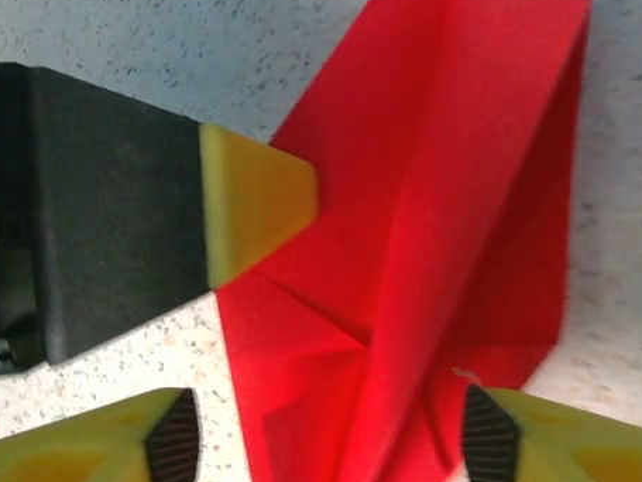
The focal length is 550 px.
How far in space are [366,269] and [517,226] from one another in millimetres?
40

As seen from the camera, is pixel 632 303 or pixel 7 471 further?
pixel 632 303

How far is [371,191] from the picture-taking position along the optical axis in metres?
0.14

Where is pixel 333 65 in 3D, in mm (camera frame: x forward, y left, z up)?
(141, -3, 45)

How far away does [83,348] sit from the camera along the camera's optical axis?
111 millimetres

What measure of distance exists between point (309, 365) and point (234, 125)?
0.11 meters

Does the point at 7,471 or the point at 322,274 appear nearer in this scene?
the point at 7,471

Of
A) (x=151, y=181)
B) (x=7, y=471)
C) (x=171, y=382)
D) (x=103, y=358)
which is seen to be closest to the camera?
(x=7, y=471)

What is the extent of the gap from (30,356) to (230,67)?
0.14 meters

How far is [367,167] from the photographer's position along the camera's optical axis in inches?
5.67

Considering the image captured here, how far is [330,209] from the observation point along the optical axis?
14.5 centimetres

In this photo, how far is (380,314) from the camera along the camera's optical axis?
0.14m

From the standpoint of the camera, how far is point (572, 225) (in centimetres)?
14.8

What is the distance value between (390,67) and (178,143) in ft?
0.20

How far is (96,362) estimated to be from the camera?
0.813 feet

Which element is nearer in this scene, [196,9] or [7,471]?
[7,471]

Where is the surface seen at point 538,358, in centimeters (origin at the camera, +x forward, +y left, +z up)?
(14.2, -5.6, -3.0)

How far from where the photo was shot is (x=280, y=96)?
0.20 metres

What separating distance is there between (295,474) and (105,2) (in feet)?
0.77

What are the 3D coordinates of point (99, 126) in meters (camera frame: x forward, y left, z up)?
(0.106, 0.043, 0.022)

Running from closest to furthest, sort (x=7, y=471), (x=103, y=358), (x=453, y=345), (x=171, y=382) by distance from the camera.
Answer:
1. (x=7, y=471)
2. (x=453, y=345)
3. (x=171, y=382)
4. (x=103, y=358)

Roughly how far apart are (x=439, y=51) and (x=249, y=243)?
0.238 ft

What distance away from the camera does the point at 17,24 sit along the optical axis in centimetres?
30.4
